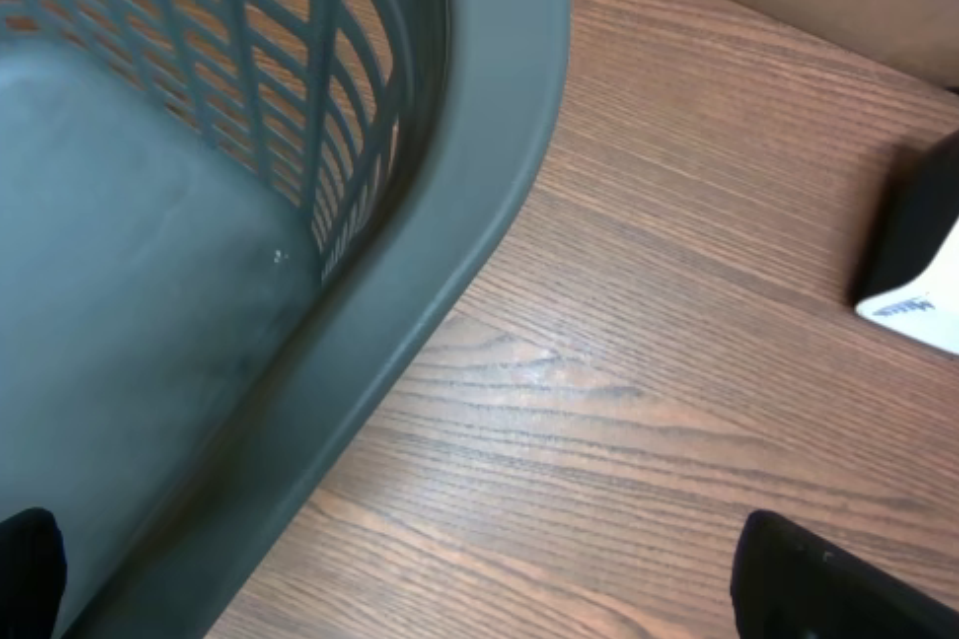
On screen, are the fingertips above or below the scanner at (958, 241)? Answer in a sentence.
The fingertips appear below the scanner at (958, 241) in the photo.

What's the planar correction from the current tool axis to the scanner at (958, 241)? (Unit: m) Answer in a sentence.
Aligning the claw with the scanner at (958, 241) in the end effector's frame takes 0.301 m to the right and 0.037 m down.

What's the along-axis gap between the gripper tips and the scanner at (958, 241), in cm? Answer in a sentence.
Ignoring sideways offset, the scanner at (958, 241) is ahead of the fingertips along the approach axis by 25.0 cm.

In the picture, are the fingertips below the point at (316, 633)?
No.

